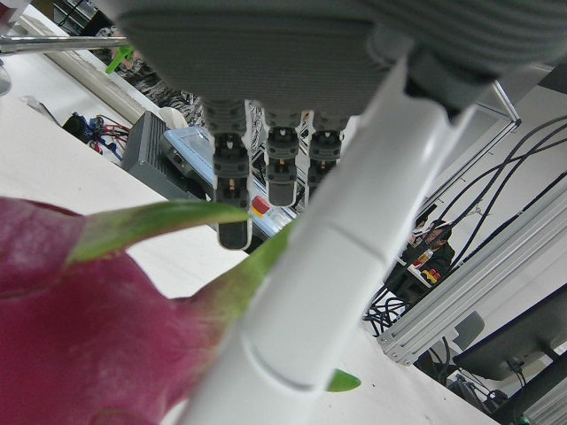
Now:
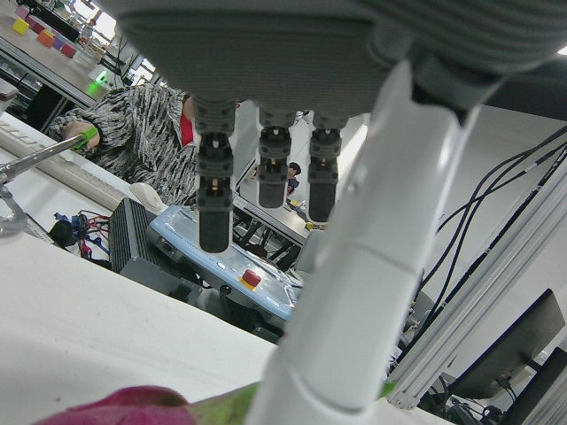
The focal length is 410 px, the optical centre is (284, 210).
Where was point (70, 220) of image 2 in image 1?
[87, 121]
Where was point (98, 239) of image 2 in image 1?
[113, 145]
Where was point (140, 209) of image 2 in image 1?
[160, 124]
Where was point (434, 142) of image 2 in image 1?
moved
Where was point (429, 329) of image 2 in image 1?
[439, 287]
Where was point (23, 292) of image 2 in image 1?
[0, 147]
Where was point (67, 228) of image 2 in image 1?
[80, 123]
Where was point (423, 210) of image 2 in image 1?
moved
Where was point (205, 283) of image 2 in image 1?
hidden
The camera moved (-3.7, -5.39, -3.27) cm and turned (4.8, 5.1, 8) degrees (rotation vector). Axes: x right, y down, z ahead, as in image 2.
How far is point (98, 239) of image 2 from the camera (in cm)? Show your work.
Match in image 1: (113, 145)
Lens distortion: small
Corrected for the turn = (113, 145) rotated by (-4.8, -5.1, -8) degrees = (65, 205)
Shift in y = 205 - 239 = -34 px
Pixels from centre = 205 - 210 = -5 px
Depth = (focal length · move down - pixels from centre · move ahead) / shift = (410 · (-5.39) - (-5) · (-3.27)) / (-34) = (-2209.9 - 16.35) / (-34) = -2226.25 / (-34) = 65.5 cm
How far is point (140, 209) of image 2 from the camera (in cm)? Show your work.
Match in image 1: (160, 124)
Lens distortion: small
Corrected for the turn = (160, 124) rotated by (-4.8, -5.1, -8) degrees = (112, 178)
Shift in y = 178 - 209 = -31 px
Pixels from centre = 178 - 210 = -32 px
Depth = (focal length · move down - pixels from centre · move ahead) / shift = (410 · (-5.39) - (-32) · (-3.27)) / (-31) = (-2209.9 - 104.64) / (-31) = -2314.54 / (-31) = 74.7 cm
